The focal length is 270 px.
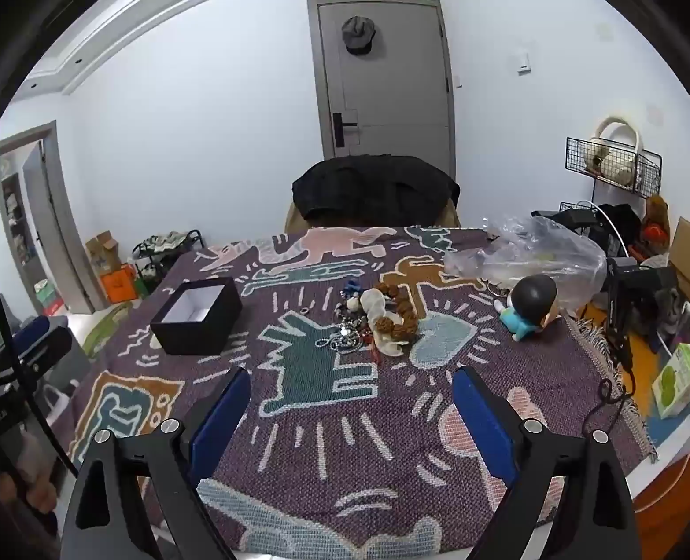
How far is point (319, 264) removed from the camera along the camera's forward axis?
1.751ft

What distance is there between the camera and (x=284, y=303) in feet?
1.405

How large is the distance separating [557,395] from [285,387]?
0.310m

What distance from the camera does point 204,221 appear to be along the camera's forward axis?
1.844 m

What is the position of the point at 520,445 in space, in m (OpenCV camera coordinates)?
(0.051, 0.047, 0.055)

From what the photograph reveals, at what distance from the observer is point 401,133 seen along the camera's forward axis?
5.154 feet

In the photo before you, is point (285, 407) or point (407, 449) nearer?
point (407, 449)

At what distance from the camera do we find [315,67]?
1328 millimetres

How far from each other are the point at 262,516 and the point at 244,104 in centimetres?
197.1

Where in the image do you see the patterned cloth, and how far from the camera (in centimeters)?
(346, 454), 20.6 centimeters

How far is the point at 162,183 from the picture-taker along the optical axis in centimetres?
165.6

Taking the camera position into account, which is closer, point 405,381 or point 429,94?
point 405,381

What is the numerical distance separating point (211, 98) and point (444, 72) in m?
1.571

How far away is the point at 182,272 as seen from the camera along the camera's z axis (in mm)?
577

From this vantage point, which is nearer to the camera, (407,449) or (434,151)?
(407,449)

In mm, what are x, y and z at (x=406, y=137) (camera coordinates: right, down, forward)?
(396, -944, 1588)

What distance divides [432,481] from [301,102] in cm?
187.3

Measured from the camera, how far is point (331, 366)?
30.4 cm
